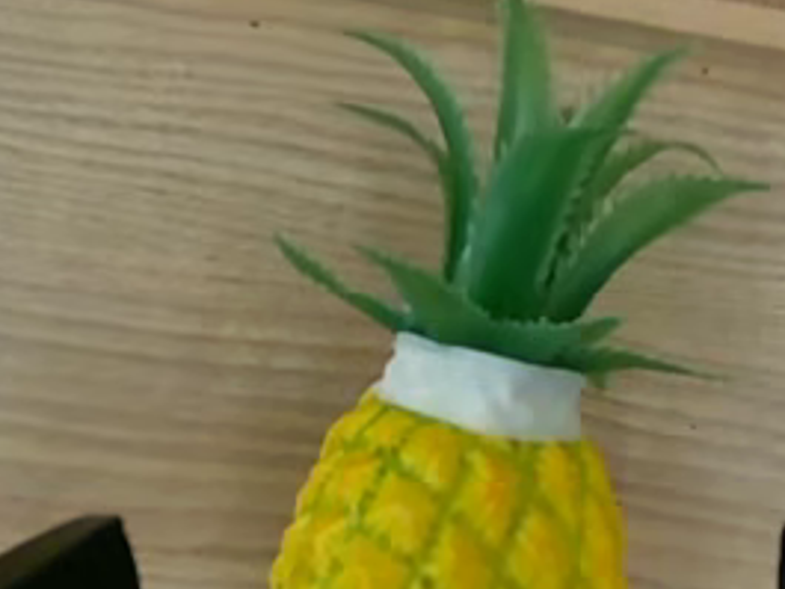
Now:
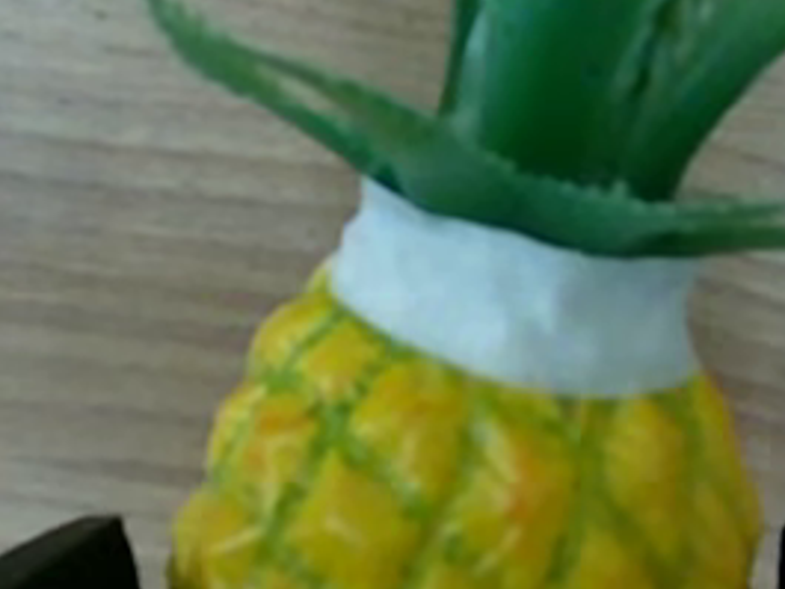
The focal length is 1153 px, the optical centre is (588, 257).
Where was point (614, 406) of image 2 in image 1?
[541, 447]
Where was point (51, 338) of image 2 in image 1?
[165, 465]
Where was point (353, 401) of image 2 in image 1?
[399, 446]
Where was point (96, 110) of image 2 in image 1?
[204, 316]
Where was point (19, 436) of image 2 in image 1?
[138, 532]
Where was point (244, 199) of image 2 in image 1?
[298, 371]
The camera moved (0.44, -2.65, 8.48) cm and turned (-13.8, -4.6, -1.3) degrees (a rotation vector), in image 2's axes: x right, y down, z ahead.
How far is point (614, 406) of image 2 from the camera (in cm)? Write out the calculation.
Match in image 1: (541, 447)
Lens distortion: small
Corrected for the turn = (541, 447) rotated by (13.8, 4.6, 1.3) degrees = (633, 167)
Parallax in y = 167 − 406 = -239 px
Pixels from centre = 167 − 257 = -90 px
Depth = (focal length × move down − pixels from centre × move ahead) / parallax = (1153 × (-2.65) − (-90) × 8.48) / (-239) = (-3055.45 − (-763.2)) / (-239) = -2292.25 / (-239) = 9.6 cm
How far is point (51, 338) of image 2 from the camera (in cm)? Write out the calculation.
Match in image 1: (165, 465)
Lens distortion: small
Corrected for the turn = (165, 465) rotated by (13.8, 4.6, 1.3) degrees = (271, 175)
Parallax in x = 271 − 51 = 220 px
Pixels from centre = 271 − 588 = -317 px
Depth = (focal length × move right − pixels from centre × move ahead) / parallax = (1153 × 0.44 − (-317) × 8.48) / 220 = (507.32 − (-2688.16)) / 220 = 3195.48 / 220 = 14.5 cm
